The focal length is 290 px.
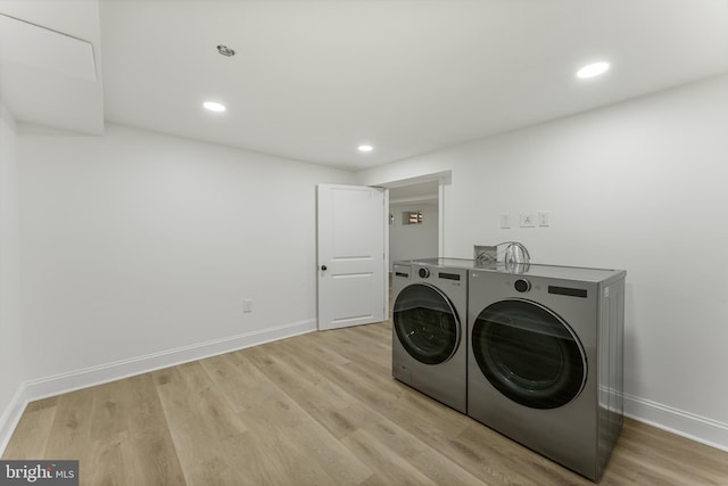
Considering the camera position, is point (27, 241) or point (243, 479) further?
point (27, 241)

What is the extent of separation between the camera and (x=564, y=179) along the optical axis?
90.4 inches

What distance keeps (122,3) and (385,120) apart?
5.52 feet

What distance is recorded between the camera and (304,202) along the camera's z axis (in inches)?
147

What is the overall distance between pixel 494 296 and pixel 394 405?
42.7 inches

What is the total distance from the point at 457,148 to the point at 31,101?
334 cm

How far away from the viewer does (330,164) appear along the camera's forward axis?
390cm

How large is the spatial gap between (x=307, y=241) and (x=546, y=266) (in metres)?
2.67

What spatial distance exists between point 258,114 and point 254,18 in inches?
42.3

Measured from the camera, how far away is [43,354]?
86.7 inches

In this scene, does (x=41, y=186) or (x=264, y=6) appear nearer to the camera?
(x=264, y=6)

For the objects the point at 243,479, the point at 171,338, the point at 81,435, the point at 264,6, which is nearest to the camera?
the point at 264,6

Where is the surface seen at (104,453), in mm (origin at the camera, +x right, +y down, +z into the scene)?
(-1478, 1196, 1629)

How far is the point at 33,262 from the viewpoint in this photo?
216 centimetres

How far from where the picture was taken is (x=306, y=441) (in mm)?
1729

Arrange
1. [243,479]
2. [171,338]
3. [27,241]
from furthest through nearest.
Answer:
[171,338] > [27,241] > [243,479]

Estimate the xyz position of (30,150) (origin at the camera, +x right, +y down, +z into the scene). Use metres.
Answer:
(-2.49, -0.69, 2.13)

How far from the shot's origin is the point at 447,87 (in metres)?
1.85

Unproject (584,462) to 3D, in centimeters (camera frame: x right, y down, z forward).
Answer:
(112, 111, 145)

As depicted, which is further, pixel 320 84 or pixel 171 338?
pixel 171 338

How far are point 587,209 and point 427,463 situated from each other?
2085mm

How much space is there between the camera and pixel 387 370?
8.67 feet

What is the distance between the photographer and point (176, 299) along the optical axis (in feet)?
9.21
